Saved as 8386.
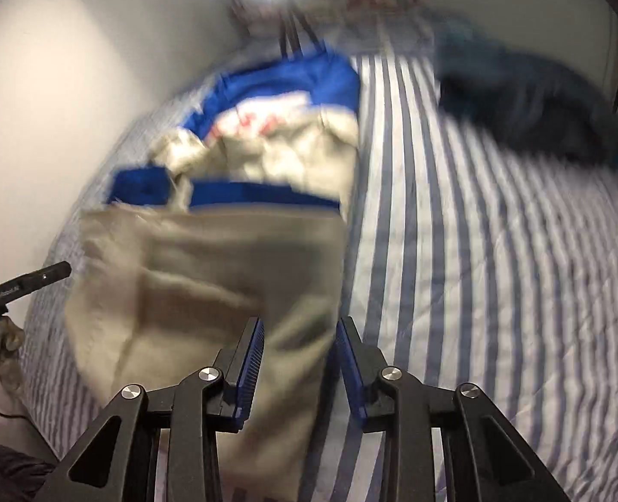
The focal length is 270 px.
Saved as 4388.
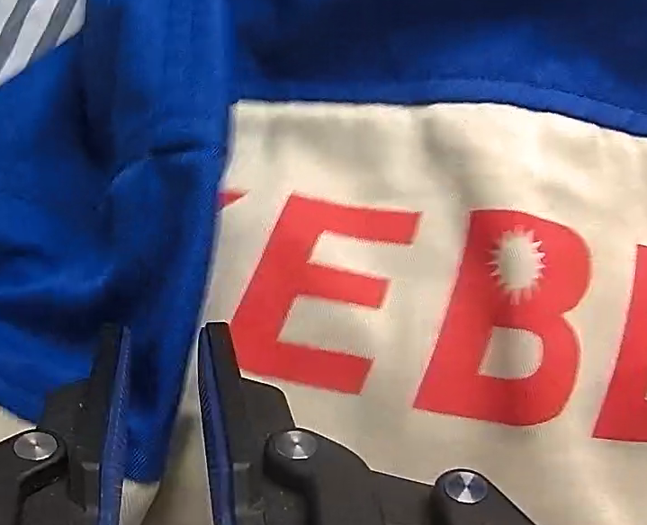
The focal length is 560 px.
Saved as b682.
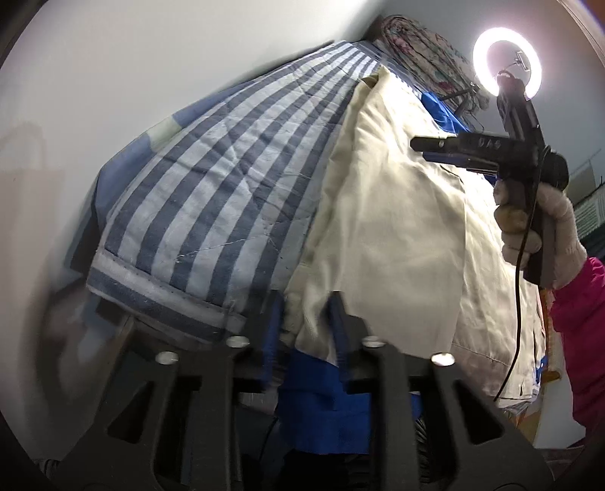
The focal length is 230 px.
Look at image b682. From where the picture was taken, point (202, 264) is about 118 mm away.
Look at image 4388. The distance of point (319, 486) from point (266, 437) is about 15 mm.
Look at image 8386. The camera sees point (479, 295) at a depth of 150 mm.
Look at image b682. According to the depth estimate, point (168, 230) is 114 mm from the camera.
